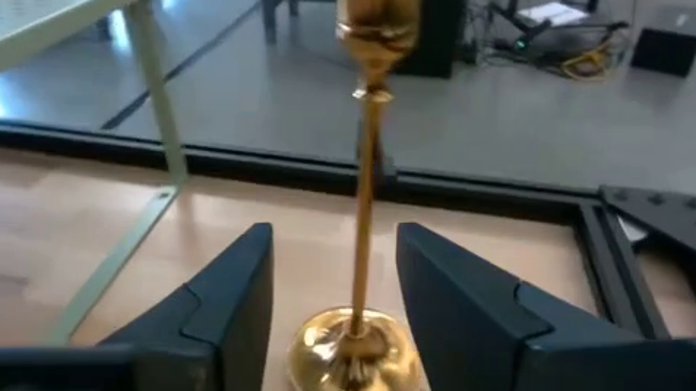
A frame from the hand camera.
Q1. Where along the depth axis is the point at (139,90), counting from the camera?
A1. 239.9 centimeters.

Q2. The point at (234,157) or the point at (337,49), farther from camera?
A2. The point at (337,49).

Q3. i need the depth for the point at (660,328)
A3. 24.5 centimeters.

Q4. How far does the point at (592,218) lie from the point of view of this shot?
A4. 31.2 centimeters.

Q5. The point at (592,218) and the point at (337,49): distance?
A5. 268.4 centimeters.

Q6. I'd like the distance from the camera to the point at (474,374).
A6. 7.5 centimeters.

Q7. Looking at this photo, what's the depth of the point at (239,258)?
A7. 8.4 centimeters.

